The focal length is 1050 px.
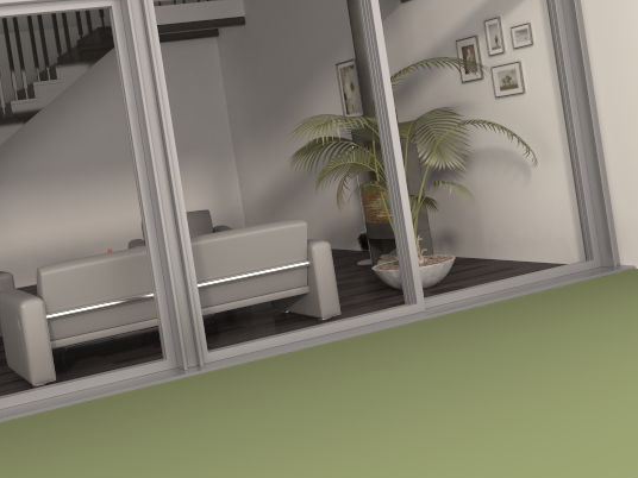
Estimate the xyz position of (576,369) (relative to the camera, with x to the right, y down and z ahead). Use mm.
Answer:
(1171, 589, 4971)

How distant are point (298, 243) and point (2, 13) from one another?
2.45 metres

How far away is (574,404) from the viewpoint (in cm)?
442

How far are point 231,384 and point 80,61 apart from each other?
6876 mm

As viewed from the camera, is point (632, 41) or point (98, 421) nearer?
point (98, 421)

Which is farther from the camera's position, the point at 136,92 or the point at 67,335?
the point at 67,335

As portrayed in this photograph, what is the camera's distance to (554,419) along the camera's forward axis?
4.26 m

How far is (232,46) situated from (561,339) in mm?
8185

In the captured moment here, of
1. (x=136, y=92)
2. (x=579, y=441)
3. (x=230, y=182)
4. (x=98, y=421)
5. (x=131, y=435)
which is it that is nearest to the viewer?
(x=579, y=441)

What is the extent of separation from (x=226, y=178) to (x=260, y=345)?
727cm

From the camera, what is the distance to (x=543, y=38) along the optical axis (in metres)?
7.80

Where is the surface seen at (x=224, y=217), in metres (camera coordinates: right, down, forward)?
(-1.21, -0.28, 13.44)

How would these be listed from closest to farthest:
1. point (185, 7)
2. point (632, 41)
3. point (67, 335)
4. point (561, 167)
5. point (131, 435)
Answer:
1. point (131, 435)
2. point (67, 335)
3. point (632, 41)
4. point (561, 167)
5. point (185, 7)

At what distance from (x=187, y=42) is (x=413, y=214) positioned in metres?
6.22

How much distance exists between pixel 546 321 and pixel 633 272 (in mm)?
1454

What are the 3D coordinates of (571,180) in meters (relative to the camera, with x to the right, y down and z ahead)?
(1.84, -0.44, 7.84)

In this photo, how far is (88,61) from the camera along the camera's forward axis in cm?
1160

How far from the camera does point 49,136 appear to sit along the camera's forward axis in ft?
40.7

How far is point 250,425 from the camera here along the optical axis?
479 centimetres

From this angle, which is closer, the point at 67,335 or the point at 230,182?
the point at 67,335

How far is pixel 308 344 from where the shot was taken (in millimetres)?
6336

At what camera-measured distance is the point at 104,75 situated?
41.6 ft

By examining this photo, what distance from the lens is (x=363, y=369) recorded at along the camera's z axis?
5576 millimetres
